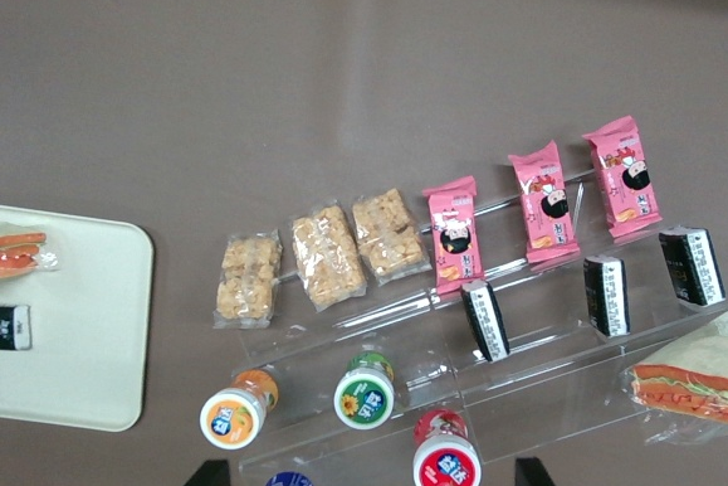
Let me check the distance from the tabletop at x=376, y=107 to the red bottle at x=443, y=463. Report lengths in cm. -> 41.2 cm
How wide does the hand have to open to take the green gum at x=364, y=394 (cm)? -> 5.5 cm
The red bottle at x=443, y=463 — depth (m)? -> 0.387 m
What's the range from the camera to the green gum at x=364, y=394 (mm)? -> 449 mm
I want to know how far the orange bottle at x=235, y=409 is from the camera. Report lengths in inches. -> 17.5 in
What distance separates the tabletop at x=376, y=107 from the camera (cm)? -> 57.8 cm
